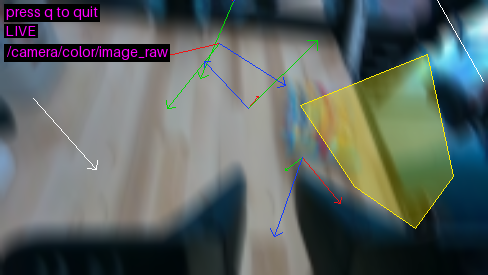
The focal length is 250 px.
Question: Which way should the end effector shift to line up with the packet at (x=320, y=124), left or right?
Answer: Right.

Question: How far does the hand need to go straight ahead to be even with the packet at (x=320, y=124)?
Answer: 0.272 m.

